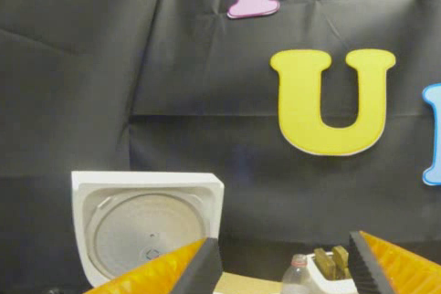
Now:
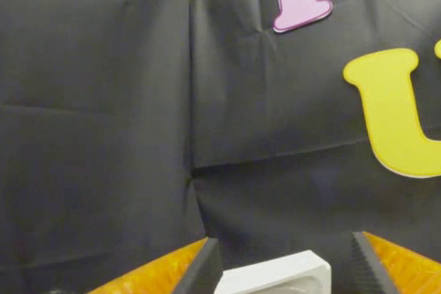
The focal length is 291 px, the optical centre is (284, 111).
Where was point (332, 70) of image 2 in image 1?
[263, 56]
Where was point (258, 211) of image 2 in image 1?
[177, 160]
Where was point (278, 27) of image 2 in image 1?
[230, 13]
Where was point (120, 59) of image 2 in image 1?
[96, 13]
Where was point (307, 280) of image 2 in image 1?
[203, 191]
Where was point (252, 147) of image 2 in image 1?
[183, 106]
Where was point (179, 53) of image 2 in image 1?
[143, 18]
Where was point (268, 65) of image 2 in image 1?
[215, 41]
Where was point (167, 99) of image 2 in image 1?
[124, 55]
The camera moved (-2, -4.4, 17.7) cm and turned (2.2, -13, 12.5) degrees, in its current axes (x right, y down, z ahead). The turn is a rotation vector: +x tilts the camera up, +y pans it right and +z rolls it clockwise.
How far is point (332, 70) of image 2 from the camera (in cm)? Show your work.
In image 1: (263, 56)
Lens distortion: too large to triangulate
Estimated depth ~ 70.9 cm
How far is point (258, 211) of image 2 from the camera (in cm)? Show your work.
In image 1: (177, 160)
Lens distortion: too large to triangulate
Estimated depth ~ 72.8 cm
